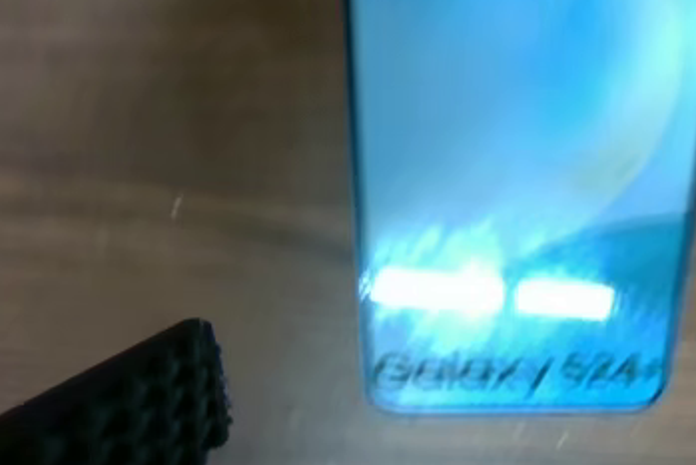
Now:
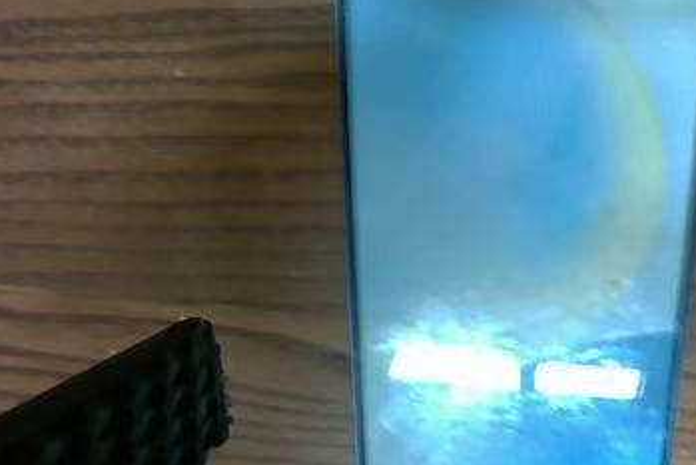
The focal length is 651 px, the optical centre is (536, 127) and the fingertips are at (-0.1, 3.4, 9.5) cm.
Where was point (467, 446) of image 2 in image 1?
[472, 332]
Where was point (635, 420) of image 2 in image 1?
[641, 309]
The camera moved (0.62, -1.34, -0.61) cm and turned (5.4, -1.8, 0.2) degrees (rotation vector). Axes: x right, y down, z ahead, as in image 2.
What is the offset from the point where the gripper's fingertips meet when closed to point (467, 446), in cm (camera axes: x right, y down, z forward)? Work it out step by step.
Same point in image 1: (472, 332)
Lens distortion: small
Corrected for the turn = (472, 332) rotated by (-5.4, 1.8, -0.2) degrees = (492, 401)
Disparity in y = 401 - 446 = -45 px
Pixels from centre = 401 - 127 = 274 px
Depth = (focal length · move down - pixels from centre · move ahead) / disparity = (651 · (-1.34) - 274 · (-0.61)) / (-45) = (-872.34 - (-167.14)) / (-45) = -705.2 / (-45) = 15.7 cm
Right of the camera = (x - centre x) · depth / focal length = (467 - 536) · 15.7 / 651 = -1.7 cm
Down from the camera = (y - centre y) · depth / focal length = (446 - 127) · 15.7 / 651 = 7.7 cm
Offset = (right, down, depth) - fingertips = (-1.7, 7.7, 15.7) - (-0.1, 3.4, 9.5) = (-1.6, 4.3, 6.2) cm
Between the fingers? no
